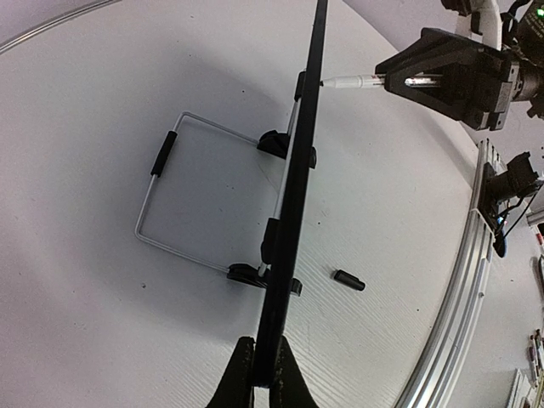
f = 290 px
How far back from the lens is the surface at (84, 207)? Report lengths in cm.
24.3 cm
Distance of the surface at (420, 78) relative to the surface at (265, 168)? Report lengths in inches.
7.9 in
